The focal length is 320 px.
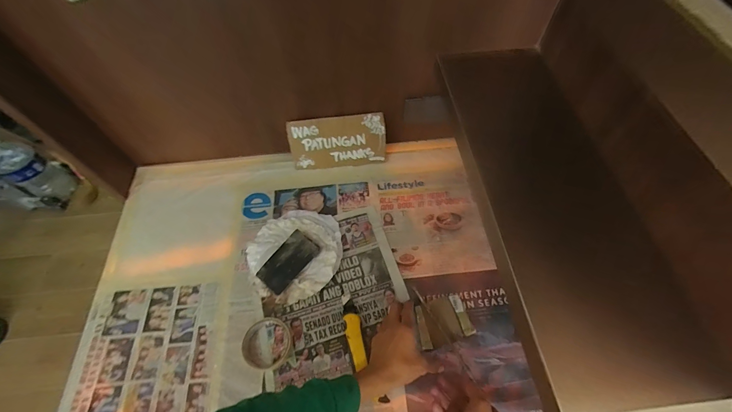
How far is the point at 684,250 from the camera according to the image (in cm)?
39.5

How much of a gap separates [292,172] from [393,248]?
30.8cm

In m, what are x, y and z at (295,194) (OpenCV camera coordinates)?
(-0.163, -0.027, 0.740)

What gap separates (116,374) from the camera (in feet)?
1.81

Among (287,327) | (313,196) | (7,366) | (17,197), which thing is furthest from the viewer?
(17,197)

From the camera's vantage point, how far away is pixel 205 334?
0.58 meters

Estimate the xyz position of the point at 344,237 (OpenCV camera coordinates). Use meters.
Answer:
(-0.046, 0.066, 0.675)

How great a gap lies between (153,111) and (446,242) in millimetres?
1024

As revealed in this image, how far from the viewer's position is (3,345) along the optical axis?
1.25 metres

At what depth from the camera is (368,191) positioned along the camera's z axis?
2.412 feet

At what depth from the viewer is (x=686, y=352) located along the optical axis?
0.35 m

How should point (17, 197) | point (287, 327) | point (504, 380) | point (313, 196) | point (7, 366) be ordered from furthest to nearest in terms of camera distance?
point (17, 197) > point (7, 366) > point (313, 196) > point (287, 327) > point (504, 380)

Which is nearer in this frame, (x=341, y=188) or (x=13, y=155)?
(x=341, y=188)

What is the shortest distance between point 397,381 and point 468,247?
312 millimetres

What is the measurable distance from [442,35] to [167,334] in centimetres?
75.3

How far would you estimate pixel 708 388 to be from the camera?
32.9 cm

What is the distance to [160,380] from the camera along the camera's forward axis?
549mm

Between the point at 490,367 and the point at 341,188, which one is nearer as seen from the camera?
the point at 490,367

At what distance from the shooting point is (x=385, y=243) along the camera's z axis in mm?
671

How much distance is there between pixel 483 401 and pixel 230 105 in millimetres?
751

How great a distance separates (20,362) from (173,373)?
1272 mm

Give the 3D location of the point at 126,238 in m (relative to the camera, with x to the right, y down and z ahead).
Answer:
(-0.511, 0.069, 0.688)

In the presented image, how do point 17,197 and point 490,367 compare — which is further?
point 17,197
